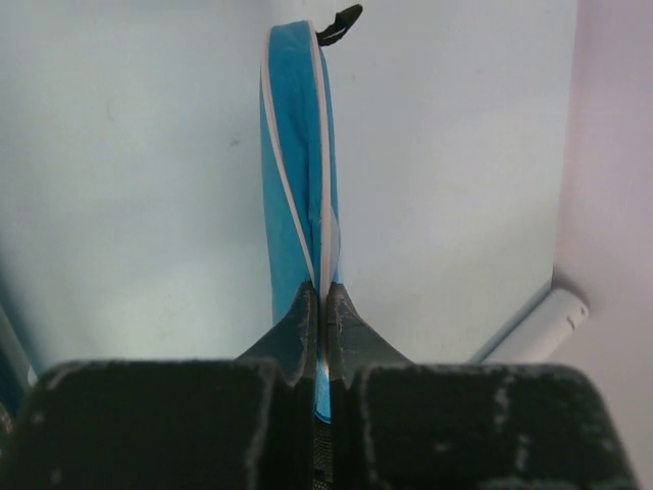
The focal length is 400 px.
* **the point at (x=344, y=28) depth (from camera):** 35.3 cm.
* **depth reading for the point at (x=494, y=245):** 56.3 cm.
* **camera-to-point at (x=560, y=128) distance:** 55.0 cm.
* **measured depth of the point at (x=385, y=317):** 50.0 cm.
